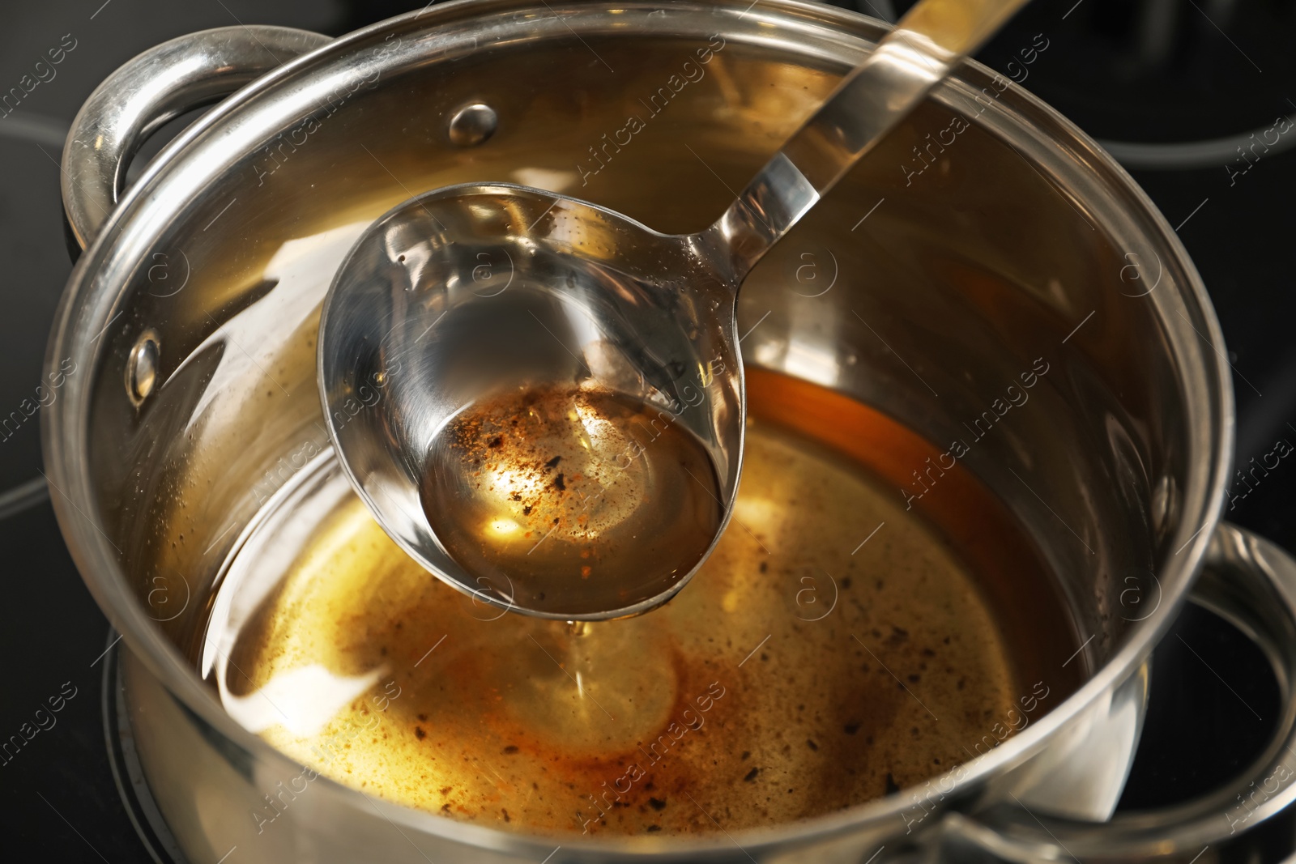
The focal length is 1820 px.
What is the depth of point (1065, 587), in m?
0.41
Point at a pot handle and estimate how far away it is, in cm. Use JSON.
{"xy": [159, 104], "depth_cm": 37.3}
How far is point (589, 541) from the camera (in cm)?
39.7
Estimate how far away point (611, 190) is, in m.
0.44
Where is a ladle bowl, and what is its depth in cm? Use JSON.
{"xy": [533, 339], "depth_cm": 41.5}
